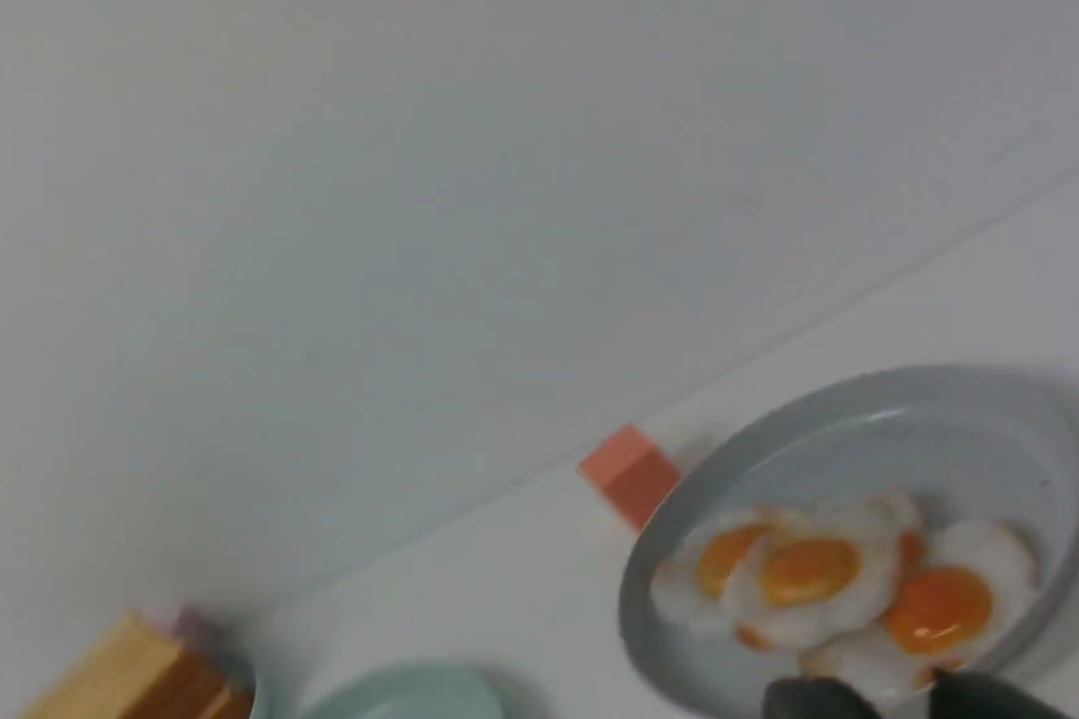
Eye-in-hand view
The egg near column 812, row 571 has a depth from the camera of 44.7 centimeters.
The width across the egg near column 812, row 571 works out to 7.9 centimeters.
